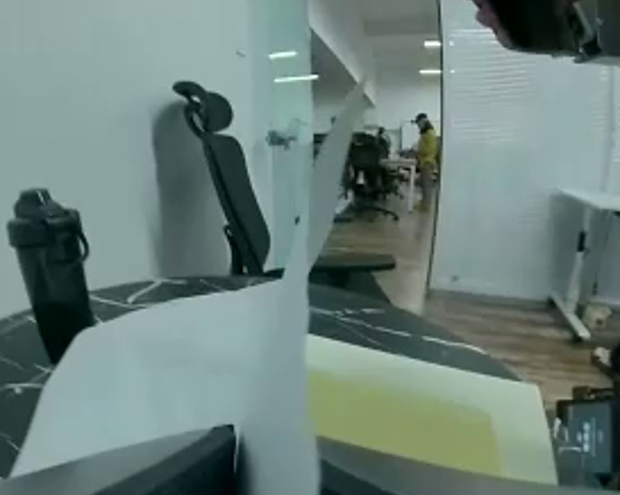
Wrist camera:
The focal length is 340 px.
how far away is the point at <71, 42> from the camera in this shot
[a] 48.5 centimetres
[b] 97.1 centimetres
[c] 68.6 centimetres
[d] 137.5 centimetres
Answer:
[c]
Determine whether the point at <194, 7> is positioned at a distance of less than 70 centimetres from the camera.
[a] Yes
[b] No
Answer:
[b]
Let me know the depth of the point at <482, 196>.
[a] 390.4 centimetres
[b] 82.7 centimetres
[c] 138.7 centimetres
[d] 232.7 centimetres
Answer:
[d]
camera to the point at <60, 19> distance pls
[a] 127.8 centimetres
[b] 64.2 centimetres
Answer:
[b]
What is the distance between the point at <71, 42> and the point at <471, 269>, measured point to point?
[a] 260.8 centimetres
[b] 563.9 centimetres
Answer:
[a]
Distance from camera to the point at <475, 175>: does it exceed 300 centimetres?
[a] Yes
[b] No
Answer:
[b]
